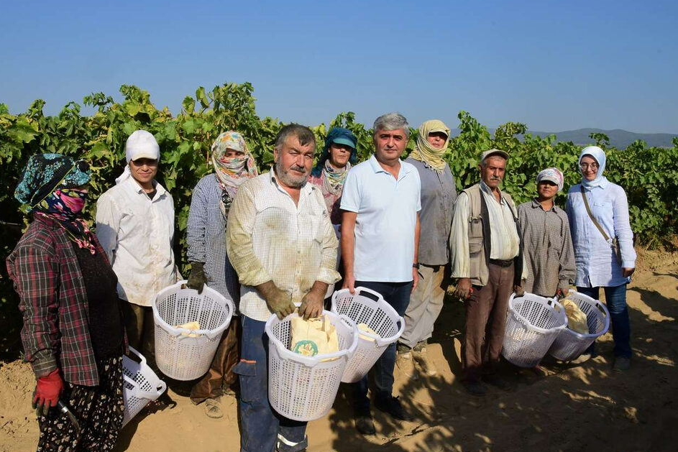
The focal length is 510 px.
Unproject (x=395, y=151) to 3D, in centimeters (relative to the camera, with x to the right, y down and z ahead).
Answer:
(39, -52, 359)

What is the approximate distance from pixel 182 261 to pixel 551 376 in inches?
139

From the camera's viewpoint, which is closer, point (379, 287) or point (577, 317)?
point (379, 287)

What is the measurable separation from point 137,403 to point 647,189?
10936mm

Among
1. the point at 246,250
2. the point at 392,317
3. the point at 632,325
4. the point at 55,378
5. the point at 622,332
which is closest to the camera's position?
the point at 55,378

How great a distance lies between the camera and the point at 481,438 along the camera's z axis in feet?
12.3

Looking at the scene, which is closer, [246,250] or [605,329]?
[246,250]

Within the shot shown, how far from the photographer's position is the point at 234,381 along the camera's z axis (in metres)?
4.08

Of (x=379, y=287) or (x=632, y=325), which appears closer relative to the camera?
(x=379, y=287)

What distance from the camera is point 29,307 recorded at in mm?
2304

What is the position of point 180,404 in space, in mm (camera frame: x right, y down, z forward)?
(-1223, 1375, 3906)

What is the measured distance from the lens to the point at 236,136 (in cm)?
365

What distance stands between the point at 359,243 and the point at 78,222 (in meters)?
1.89

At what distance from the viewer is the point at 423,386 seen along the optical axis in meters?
4.67

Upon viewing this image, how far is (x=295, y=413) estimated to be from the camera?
2.88m

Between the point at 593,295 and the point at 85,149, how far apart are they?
16.3ft

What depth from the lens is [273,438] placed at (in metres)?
3.19

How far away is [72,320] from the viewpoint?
246 centimetres

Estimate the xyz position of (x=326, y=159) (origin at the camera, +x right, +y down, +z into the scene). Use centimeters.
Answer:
(-11, -57, 438)

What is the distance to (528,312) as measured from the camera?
4.87m

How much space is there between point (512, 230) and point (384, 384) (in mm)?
1649

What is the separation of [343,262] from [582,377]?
275 centimetres

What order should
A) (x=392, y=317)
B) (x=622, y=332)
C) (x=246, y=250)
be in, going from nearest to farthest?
(x=246, y=250) → (x=392, y=317) → (x=622, y=332)
